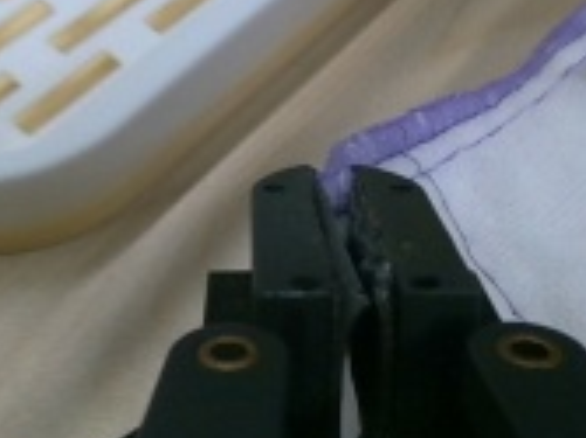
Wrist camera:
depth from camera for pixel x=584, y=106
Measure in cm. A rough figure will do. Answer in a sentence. Pixel x=584, y=106 has a depth from the camera of 14 cm.
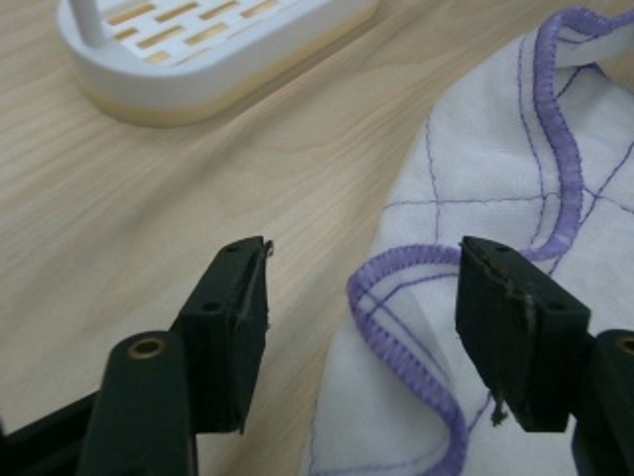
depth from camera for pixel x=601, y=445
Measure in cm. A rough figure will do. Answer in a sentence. Pixel x=601, y=445 has a depth from the camera of 6 cm.
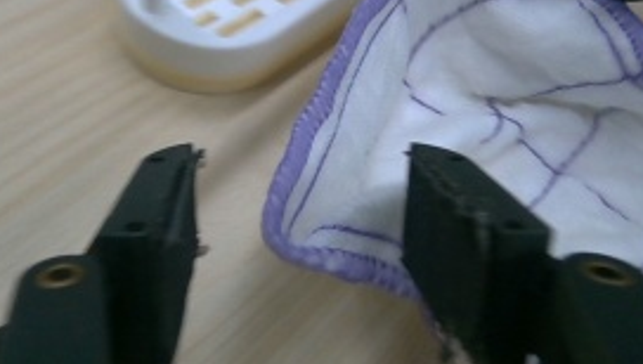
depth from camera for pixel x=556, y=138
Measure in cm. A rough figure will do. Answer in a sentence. Pixel x=556, y=138 has a depth from the camera of 20 cm.
